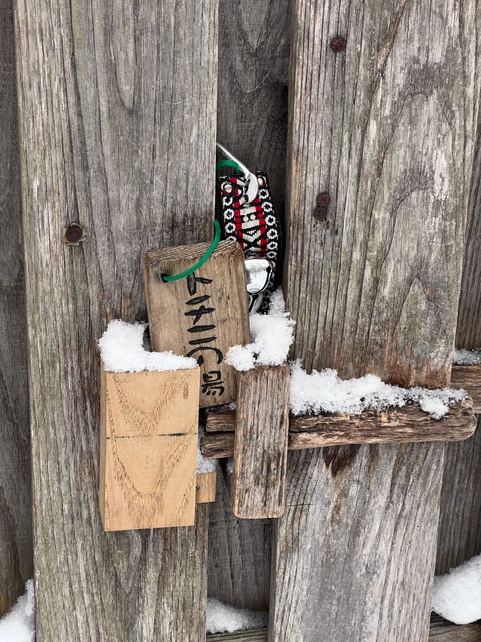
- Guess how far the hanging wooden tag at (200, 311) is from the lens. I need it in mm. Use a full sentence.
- Relative to the camera, the hanging wooden tag at (200, 311) sits at a depth of 494 mm.
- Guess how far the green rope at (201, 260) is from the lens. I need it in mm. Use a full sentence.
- Relative to the camera, the green rope at (201, 260) sits at a depth of 483 mm.
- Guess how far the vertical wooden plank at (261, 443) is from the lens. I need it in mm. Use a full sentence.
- Relative to the camera, the vertical wooden plank at (261, 443) sits at a depth of 510 mm.
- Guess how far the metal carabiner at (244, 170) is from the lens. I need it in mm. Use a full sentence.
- Relative to the camera, the metal carabiner at (244, 170) sits at a depth of 503 mm.
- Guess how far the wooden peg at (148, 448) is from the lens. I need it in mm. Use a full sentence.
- Relative to the camera, the wooden peg at (148, 448) sits at a depth of 498 mm.
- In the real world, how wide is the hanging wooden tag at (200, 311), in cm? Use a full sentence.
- The estimated width of the hanging wooden tag at (200, 311) is 5.8 cm.
